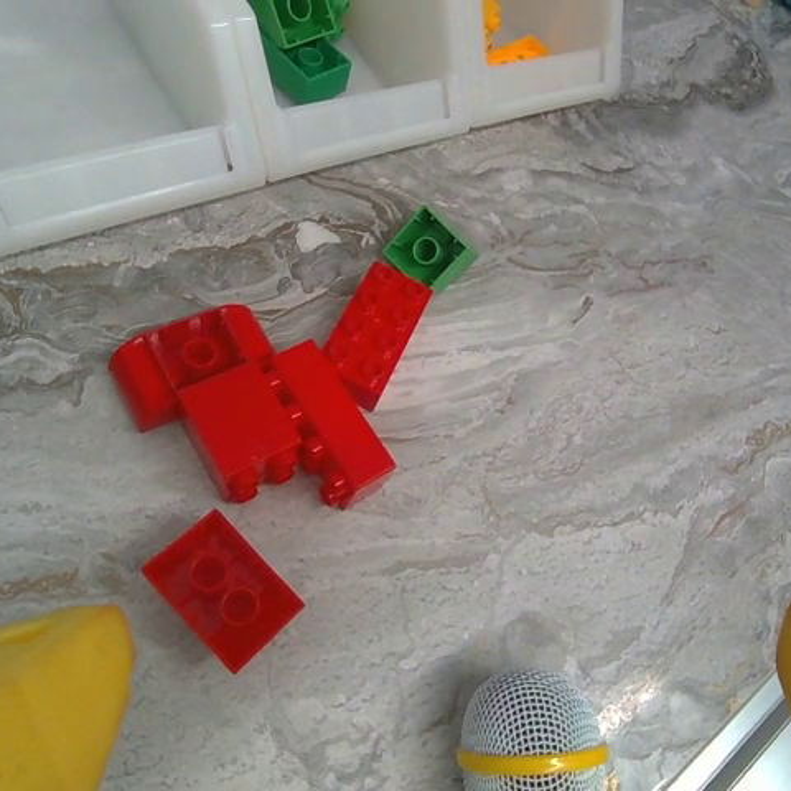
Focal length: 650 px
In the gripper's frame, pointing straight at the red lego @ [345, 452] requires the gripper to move down.
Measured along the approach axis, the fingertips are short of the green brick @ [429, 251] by 25 cm.
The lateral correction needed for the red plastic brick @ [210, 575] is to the left.
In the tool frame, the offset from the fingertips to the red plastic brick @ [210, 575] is 8 cm to the left, 8 cm down and 11 cm forward.
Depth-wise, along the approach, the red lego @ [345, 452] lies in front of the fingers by 14 cm.
